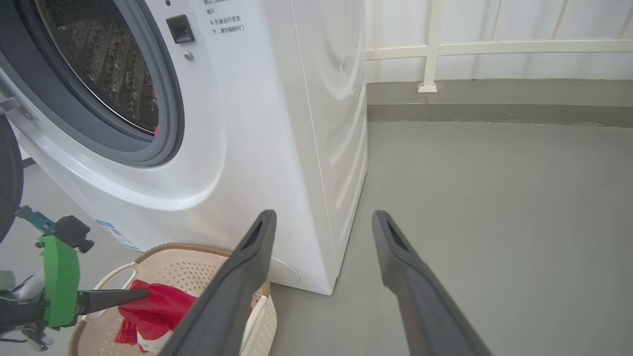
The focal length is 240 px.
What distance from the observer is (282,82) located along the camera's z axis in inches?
7.68

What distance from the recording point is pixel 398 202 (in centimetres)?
59.0

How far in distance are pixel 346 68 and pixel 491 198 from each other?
0.462 m

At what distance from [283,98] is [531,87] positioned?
3.294 ft

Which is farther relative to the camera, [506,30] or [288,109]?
[506,30]

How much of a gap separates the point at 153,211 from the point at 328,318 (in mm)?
354

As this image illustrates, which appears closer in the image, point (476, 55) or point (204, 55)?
point (204, 55)

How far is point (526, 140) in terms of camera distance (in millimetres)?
683

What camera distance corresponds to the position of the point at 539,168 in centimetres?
59.5

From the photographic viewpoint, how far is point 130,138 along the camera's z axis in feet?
1.279

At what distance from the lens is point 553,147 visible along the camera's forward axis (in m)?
0.642

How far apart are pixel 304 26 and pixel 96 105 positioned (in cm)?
41.6

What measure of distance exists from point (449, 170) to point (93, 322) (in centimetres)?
80.0

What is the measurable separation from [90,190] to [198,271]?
25.0 cm

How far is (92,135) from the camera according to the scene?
373 millimetres

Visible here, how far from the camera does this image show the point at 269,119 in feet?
0.711

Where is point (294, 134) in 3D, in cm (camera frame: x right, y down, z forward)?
(-1.8, -3.8, 22.4)

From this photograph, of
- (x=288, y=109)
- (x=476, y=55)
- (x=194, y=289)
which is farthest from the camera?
(x=476, y=55)

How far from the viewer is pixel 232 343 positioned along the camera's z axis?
61 mm

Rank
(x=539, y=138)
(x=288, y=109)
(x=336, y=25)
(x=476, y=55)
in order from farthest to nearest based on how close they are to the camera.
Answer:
1. (x=476, y=55)
2. (x=539, y=138)
3. (x=336, y=25)
4. (x=288, y=109)

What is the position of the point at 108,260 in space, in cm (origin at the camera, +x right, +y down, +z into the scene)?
(-53.5, 21.9, 60.8)

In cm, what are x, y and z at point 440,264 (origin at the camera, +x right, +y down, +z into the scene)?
(23.9, 16.8, 45.2)
